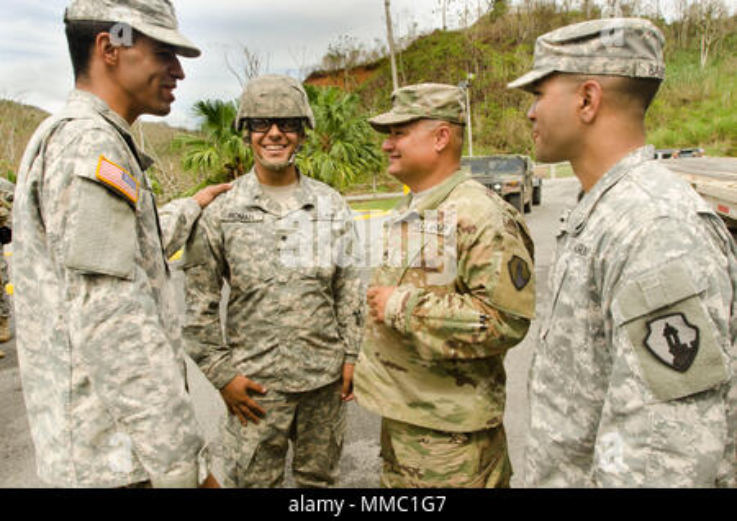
> Which one's further back, the soldier in camouflage uniform at (x=275, y=302) or the patrol cap at (x=598, y=51)?
The soldier in camouflage uniform
> Give the range difference of point (x=235, y=276) relative to point (x=63, y=287). Roughly is fine.
Approximately 0.6 meters
> So how far away from us is point (x=709, y=353) in this picture? Roughly is fine.
Approximately 1.0 meters
